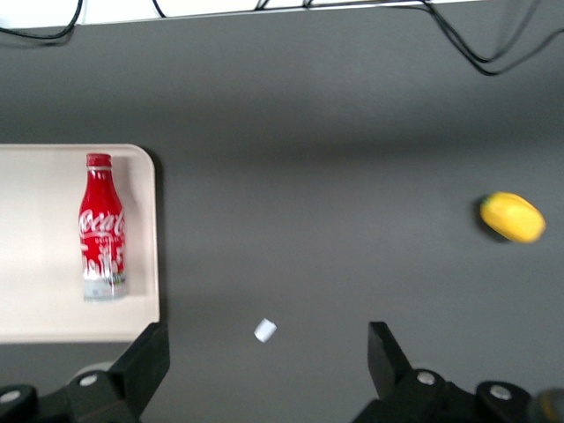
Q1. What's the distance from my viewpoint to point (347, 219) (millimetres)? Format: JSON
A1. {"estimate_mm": 474}

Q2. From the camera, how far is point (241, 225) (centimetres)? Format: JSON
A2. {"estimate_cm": 47.0}

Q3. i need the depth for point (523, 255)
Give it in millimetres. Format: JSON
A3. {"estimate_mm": 486}

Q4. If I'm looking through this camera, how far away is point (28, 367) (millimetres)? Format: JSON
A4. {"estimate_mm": 470}

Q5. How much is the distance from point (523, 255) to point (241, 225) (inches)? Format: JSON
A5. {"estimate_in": 16.0}

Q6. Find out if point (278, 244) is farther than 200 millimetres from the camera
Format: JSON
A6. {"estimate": true}

